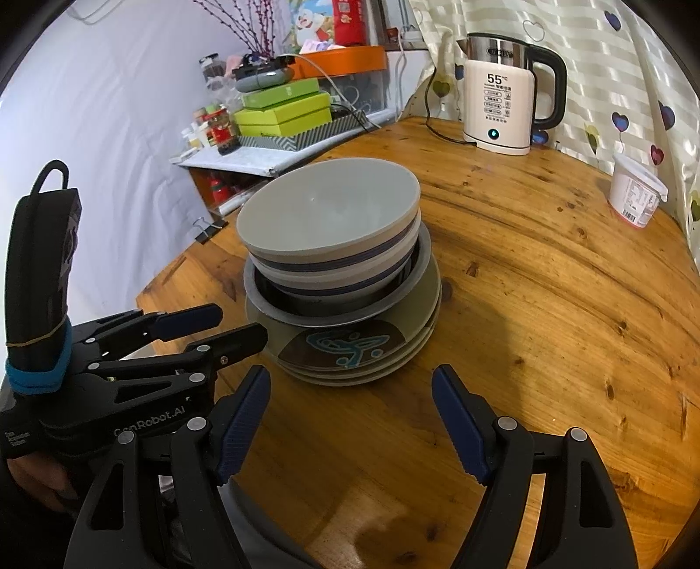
**Estimate the true distance between pixel (246, 200) and pixel (450, 259). Tell me briefly.**
Roughly 35.7 in.

**Estimate the true distance between pixel (297, 212) and pixel (179, 288). Tell me briefly.**
Roughly 8.3 in.

**Estimate the true distance between pixel (376, 90) and pixel (141, 164). Tell me briefly.**
Roughly 35.4 in.

**Tell me how far into the scene pixel (166, 454) sits, measured from the camera. Tell me briefly.**
About 2.3 in.

**Is pixel (246, 200) less than 70 in out from the lens? Write 1 for yes and 0 for no.**
1

